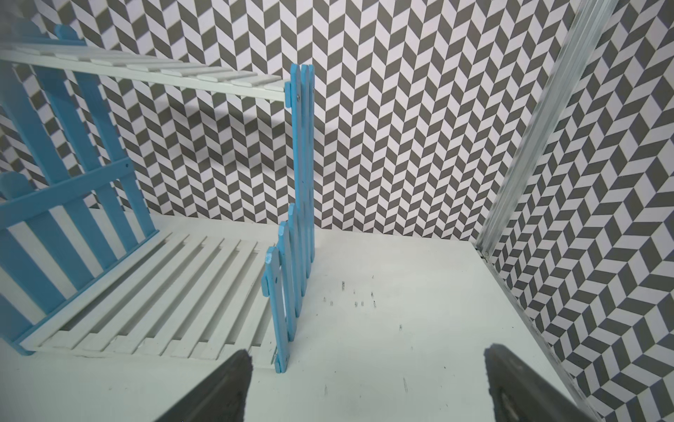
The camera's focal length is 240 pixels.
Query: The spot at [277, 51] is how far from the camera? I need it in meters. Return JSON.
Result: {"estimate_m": 0.386}
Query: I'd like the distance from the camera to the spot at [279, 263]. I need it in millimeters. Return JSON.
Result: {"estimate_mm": 228}
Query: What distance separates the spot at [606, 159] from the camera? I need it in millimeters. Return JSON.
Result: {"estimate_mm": 346}
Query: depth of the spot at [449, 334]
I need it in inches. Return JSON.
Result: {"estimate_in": 14.6}
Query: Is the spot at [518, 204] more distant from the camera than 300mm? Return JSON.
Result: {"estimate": true}
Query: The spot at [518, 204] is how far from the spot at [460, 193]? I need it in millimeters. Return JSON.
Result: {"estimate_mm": 116}
